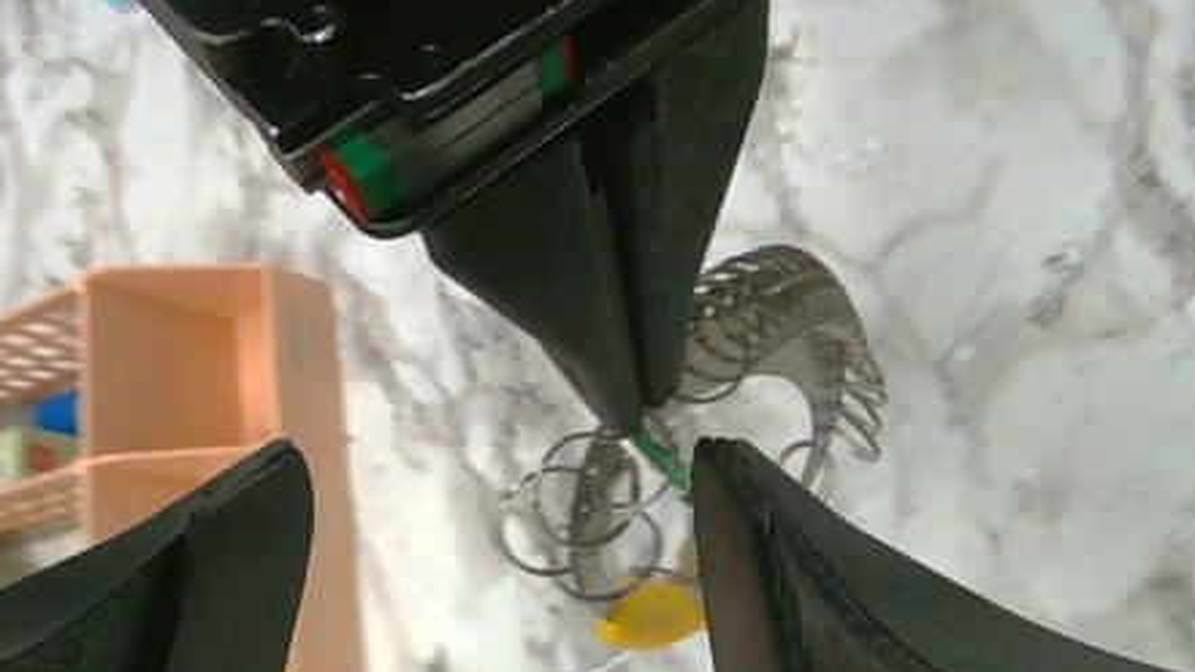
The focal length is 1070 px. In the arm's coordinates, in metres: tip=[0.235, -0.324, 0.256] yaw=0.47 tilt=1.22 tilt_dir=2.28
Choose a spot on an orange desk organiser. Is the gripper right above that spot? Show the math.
Orange desk organiser: at (196, 364)
Spot straight below the gripper: (916, 555)
Gap right in the image ~ -0.309 m
Gap up in the image ~ 0.098 m
Image right, in the arm's axes = (cos(yaw), sin(yaw)) = (cos(0.47), sin(0.47)) = (0.892, 0.453)
Image up, in the arm's axes = (-sin(yaw), cos(yaw)) = (-0.453, 0.892)
Move = gap right * image right + gap up * image up = -0.309 * (0.892, 0.453) + 0.098 * (-0.453, 0.892) = (-0.320, -0.053) m
New position = tip + move = (0.235, -0.324) + (-0.320, -0.053) = (-0.085, -0.377) m
Distance to move = sqrt((-0.320)**2 + (-0.053)**2) = 0.324 m
Lined up (within 0.02 m)? 0.324 >= 0.02, so no
